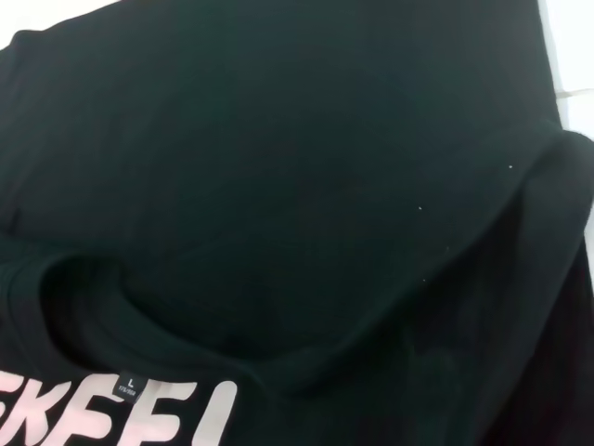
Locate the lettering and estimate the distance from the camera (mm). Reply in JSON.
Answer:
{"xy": [141, 426], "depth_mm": 283}

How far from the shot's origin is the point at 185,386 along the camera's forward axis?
0.937ft

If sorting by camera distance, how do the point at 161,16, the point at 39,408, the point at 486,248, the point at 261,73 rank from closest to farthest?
the point at 486,248 → the point at 39,408 → the point at 261,73 → the point at 161,16

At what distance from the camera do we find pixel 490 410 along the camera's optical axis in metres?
0.223

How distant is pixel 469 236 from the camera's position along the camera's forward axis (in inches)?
10.25

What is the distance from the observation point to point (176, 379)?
0.289m

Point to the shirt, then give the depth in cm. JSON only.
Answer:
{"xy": [279, 167], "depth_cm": 33.4}

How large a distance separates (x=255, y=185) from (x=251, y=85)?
8.5cm

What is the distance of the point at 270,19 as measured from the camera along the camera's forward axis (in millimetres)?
411

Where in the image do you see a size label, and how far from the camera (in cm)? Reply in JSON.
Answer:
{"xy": [131, 383], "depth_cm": 30.0}

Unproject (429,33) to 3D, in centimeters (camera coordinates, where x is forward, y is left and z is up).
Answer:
(33.9, -7.6, 11.4)

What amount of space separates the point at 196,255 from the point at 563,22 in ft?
0.783

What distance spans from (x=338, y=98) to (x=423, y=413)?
19.1 centimetres

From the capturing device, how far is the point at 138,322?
1.039ft

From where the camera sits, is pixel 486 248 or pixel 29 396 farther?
pixel 29 396

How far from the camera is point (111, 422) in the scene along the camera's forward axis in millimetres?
292

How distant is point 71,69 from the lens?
49.0 centimetres

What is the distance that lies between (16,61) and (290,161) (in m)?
0.357

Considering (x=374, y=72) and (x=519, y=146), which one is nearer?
(x=519, y=146)

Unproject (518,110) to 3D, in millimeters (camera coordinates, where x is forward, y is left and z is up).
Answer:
(286, -109, 58)
